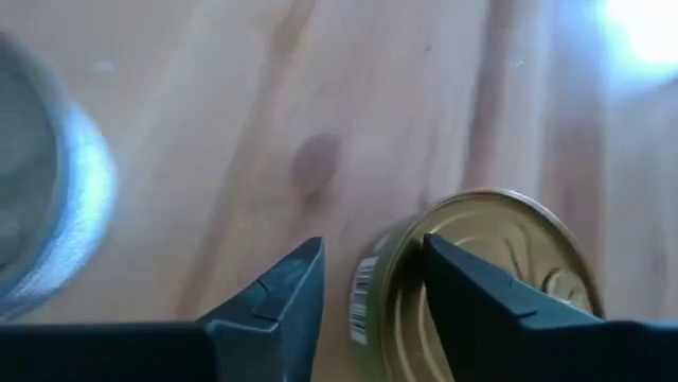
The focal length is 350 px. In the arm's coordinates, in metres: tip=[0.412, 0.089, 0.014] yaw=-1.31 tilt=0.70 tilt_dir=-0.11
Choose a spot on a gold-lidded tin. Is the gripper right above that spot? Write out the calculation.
Gold-lidded tin: at (493, 222)
Where the gripper would land: (379, 250)
Offset right in the image ≈ 0.036 m
Offset up in the image ≈ 0.009 m
Image right, in the arm's axes = (cos(yaw), sin(yaw)) = (cos(-1.31), sin(-1.31)) = (0.258, -0.966)
Image up, in the arm's axes = (-sin(yaw), cos(yaw)) = (0.966, 0.258)
Move = offset right * image right + offset up * image up = 0.036 * (0.258, -0.966) + 0.009 * (0.966, 0.258) = (0.018, -0.032) m
New position = tip + move = (0.412, 0.089) + (0.018, -0.032) = (0.430, 0.057) m
Distance to move = sqrt(0.018^2 + (-0.032)^2) = 0.037 m
Lined up (within 0.02 m)? 0.037 >= 0.02, so no
